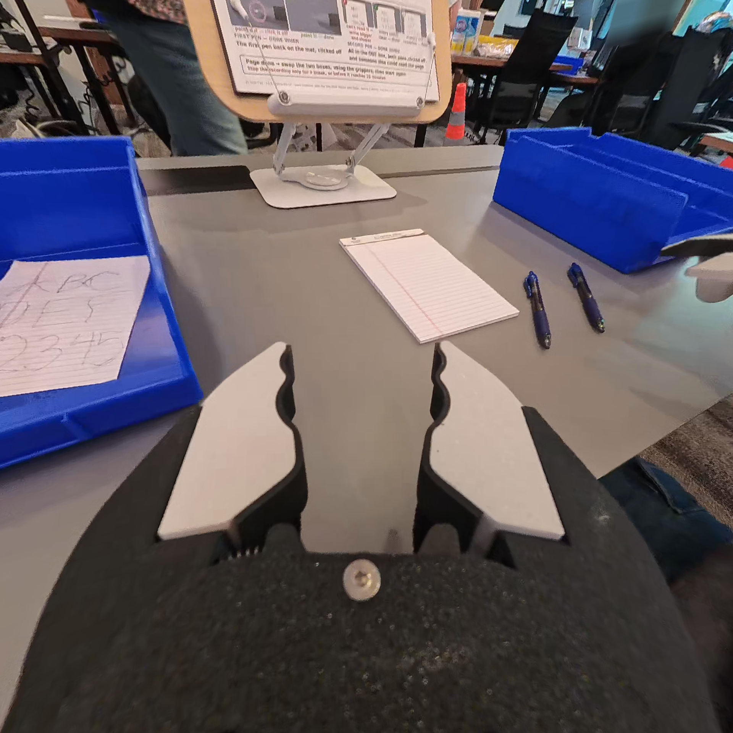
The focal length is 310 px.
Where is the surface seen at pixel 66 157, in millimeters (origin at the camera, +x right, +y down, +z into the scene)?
(-287, -200, 294)

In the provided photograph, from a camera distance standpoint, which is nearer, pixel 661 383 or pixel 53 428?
pixel 53 428

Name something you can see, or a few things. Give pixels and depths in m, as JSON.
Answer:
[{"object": "scribbled sheet", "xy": [79, 317], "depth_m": 0.276}, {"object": "white stand", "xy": [323, 182], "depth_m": 0.519}]

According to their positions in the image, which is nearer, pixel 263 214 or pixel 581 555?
pixel 581 555

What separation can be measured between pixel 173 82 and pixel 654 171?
1.180 metres

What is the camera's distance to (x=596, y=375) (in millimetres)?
284

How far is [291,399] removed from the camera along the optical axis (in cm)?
11.2

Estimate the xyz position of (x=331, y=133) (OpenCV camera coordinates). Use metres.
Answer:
(-0.235, -1.546, 2.043)

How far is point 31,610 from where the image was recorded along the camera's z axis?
14.6cm

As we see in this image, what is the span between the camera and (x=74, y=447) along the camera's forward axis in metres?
0.200

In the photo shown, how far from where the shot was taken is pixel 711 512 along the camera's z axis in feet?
3.065

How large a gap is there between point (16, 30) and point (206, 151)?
1.609 metres

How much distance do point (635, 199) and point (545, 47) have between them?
298.5cm

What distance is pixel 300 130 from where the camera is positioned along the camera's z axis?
213.0 centimetres

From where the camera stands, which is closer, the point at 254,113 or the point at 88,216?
the point at 88,216

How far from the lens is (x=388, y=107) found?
41.0 centimetres

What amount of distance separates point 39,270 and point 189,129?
0.937 m

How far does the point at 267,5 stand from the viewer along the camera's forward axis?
0.334m
